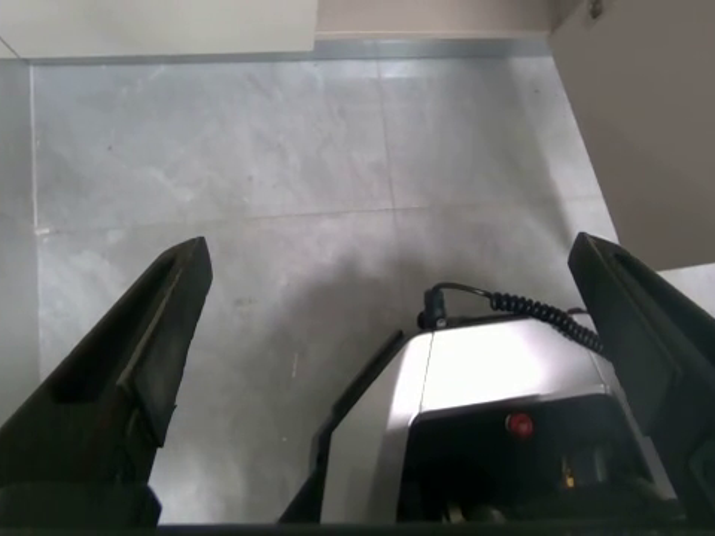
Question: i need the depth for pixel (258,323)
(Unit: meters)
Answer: about 0.77 meters

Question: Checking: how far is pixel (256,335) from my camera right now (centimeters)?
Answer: about 77 centimeters

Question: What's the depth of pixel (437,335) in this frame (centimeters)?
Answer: about 55 centimeters

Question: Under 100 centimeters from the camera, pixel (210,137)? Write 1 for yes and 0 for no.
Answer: 1

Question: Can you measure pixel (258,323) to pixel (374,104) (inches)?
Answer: about 17 inches

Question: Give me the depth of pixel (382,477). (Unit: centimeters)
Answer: about 53 centimeters

